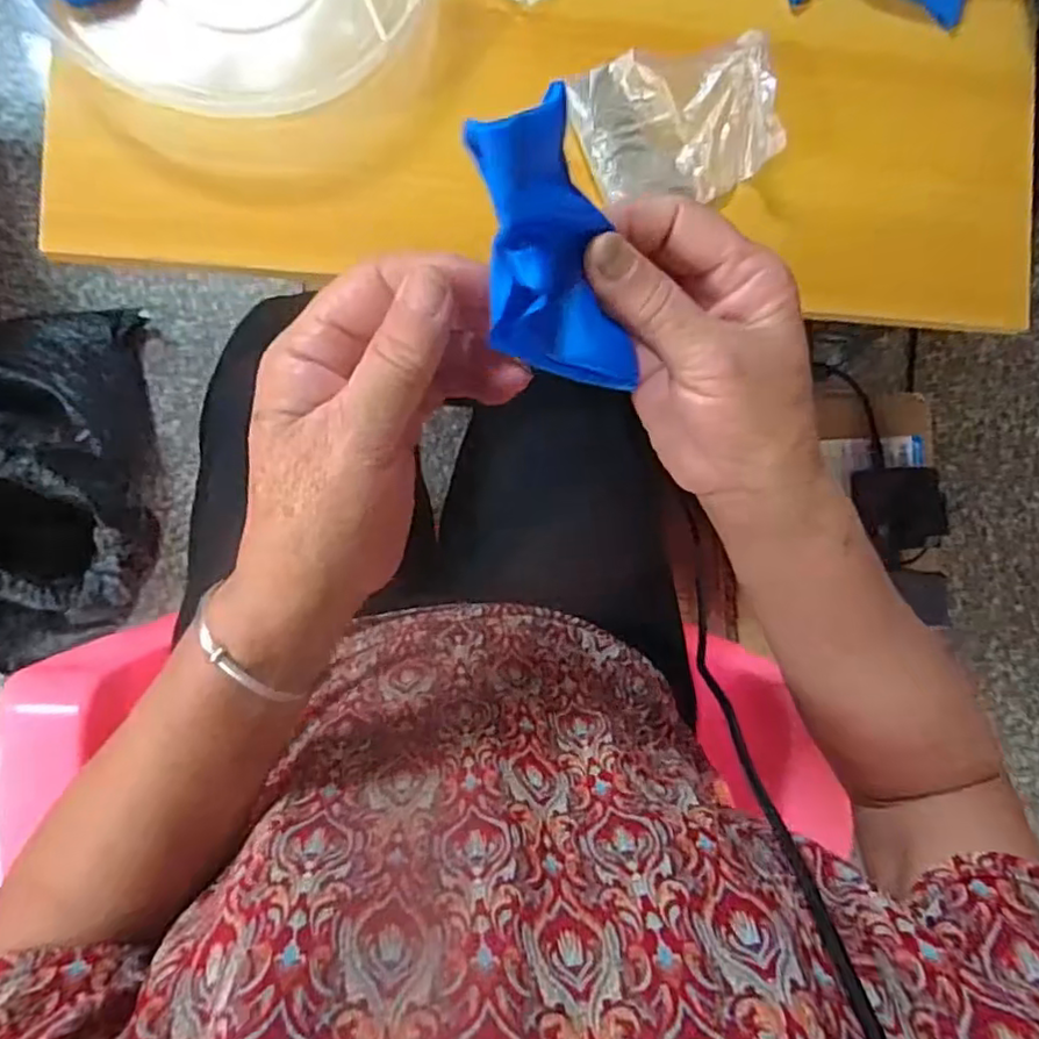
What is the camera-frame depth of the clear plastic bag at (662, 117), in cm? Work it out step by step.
Edges: (569, 123), (782, 123)
Physical size parallel to the image plane ≈ 12.5 cm
Size in pixels = 782 − 569 = 213 px
Focal length ≈ 720 px
Distance = focal length × physical size ÷ size in pixels = 720 × 12.5 ÷ 213 = 42.3 cm
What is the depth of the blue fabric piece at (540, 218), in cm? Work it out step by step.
Edges: (555, 81), (614, 390)
Physical size parallel to the image plane ≈ 9.9 cm
Size in pixels = √((614 − 555)² + (390 − 81)²) = 315 px
Distance = focal length × physical size ÷ size in pixels = 720 × 9.9 ÷ 315 = 22.6 cm
